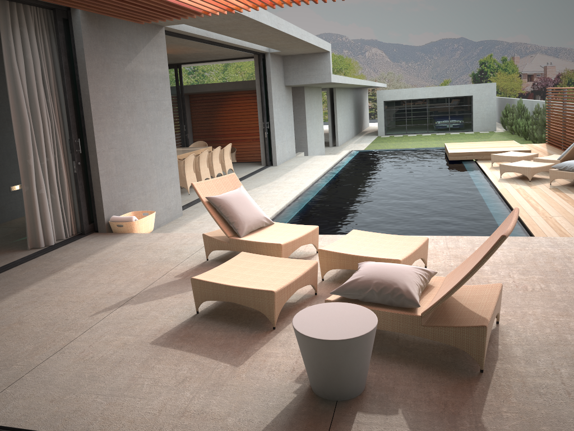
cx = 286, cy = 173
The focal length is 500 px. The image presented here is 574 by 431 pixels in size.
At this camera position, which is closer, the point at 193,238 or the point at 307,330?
the point at 307,330

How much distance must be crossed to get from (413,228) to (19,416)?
5.44 metres

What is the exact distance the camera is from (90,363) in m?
3.24

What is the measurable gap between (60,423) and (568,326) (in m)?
3.17

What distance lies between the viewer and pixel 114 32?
6991 mm

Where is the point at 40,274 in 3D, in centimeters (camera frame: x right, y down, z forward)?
(-256, 104, 514)

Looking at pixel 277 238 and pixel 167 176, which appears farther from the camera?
pixel 167 176

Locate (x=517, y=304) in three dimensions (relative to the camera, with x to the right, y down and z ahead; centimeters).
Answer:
(172, 97, 370)

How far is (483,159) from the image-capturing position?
1297cm

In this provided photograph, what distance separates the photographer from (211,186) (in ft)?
17.5

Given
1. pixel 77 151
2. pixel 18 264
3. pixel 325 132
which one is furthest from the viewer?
pixel 325 132

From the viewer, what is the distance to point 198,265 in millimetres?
5097

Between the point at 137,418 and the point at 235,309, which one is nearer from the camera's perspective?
the point at 137,418

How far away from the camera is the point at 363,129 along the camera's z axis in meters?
36.2

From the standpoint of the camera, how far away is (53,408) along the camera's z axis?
277cm

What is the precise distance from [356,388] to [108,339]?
6.20 feet

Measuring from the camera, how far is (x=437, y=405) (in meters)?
2.58

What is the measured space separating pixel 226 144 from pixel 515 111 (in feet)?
47.7

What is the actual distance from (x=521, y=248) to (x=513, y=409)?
9.06 ft

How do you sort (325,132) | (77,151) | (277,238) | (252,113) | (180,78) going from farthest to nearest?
(325,132) > (252,113) > (180,78) > (77,151) > (277,238)

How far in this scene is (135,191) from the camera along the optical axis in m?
7.40

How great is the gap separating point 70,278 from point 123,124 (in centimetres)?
280

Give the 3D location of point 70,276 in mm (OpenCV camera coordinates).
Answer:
(-2184, 1038, 4992)
